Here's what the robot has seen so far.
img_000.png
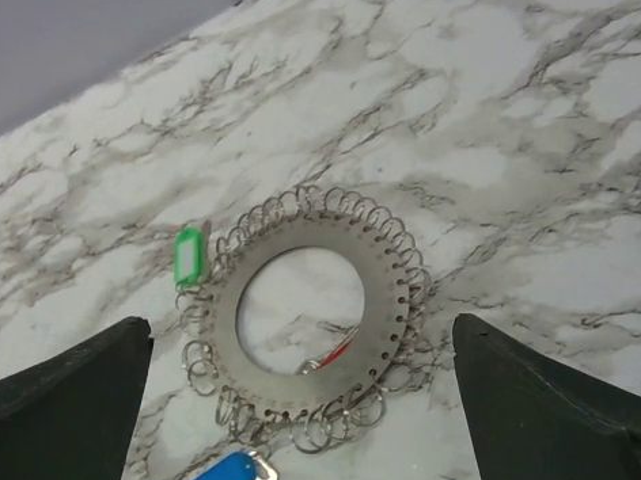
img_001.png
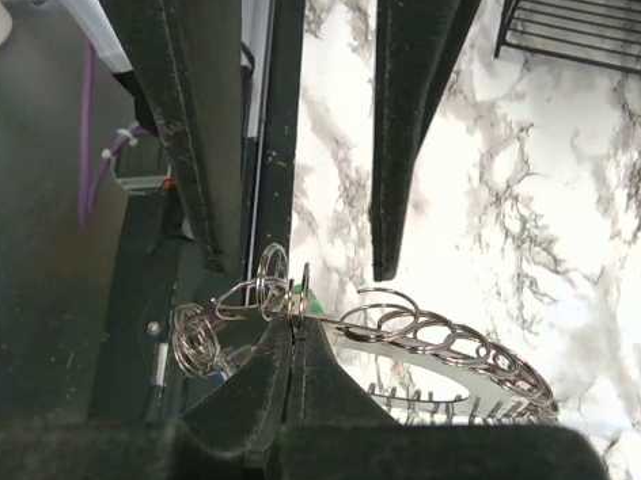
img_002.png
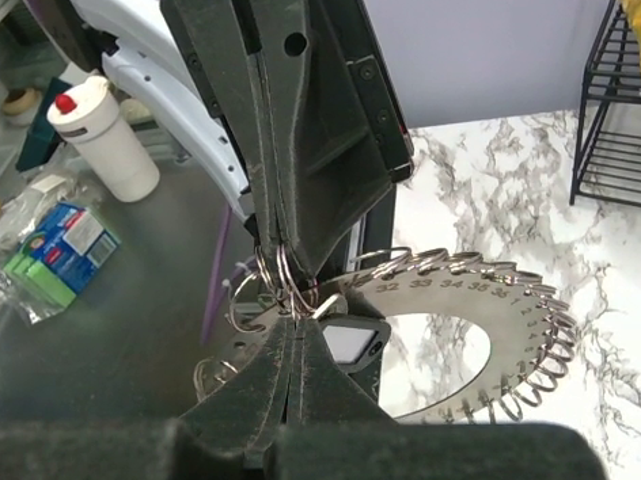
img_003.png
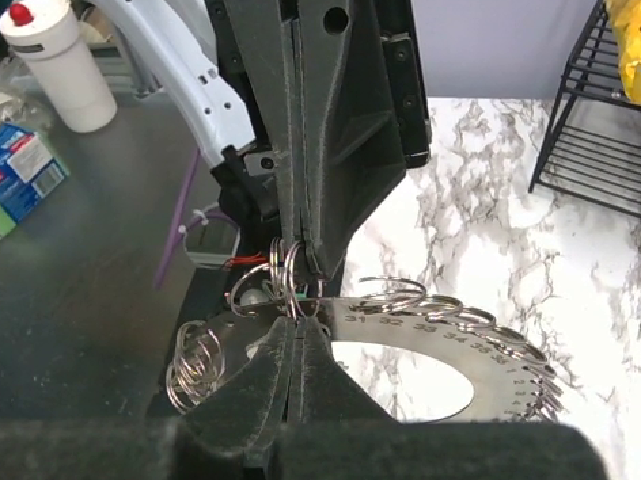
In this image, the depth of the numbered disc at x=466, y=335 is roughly 167 millimeters.
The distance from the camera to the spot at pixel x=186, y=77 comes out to 460 millimeters.
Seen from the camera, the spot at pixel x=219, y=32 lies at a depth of 202 millimeters.
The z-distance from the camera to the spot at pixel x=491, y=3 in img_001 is 562 millimeters.
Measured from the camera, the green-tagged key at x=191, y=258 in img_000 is 383 millimeters away.
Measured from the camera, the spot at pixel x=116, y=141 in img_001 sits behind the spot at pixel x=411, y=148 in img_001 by 454 millimeters.
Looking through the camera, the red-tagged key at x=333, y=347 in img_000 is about 315 millimeters away.
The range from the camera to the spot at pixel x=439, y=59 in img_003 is 709 millimeters.
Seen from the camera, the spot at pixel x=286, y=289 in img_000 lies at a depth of 345 millimeters.
